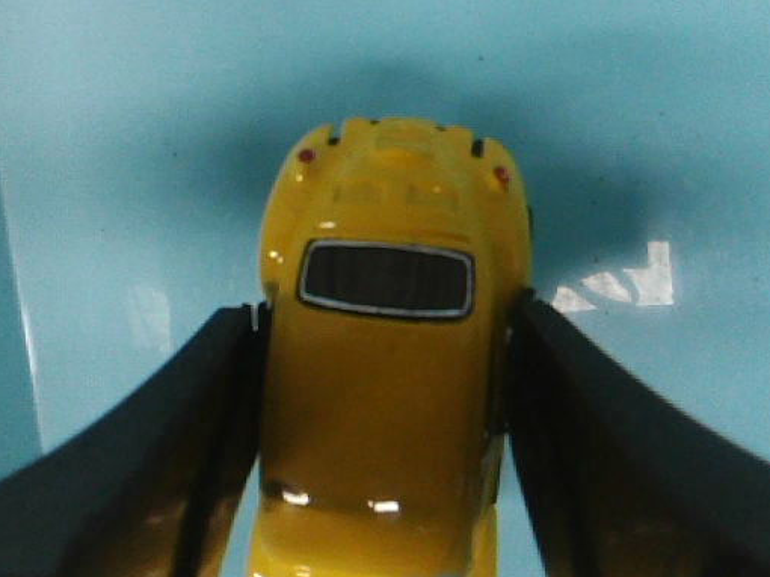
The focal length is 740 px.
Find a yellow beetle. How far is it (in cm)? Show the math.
Location: (397, 225)
Edges: (270, 346), (503, 355)
Size in the image = sqrt((503 - 270)^2 + (355 - 346)^2) = 233 px
Actual size: about 3.7 cm
Depth = focal length * actual size / size in the image = 740 * 3.7 / 233 = 11.8 cm
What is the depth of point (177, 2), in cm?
18.0
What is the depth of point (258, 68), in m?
0.180
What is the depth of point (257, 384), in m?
0.115
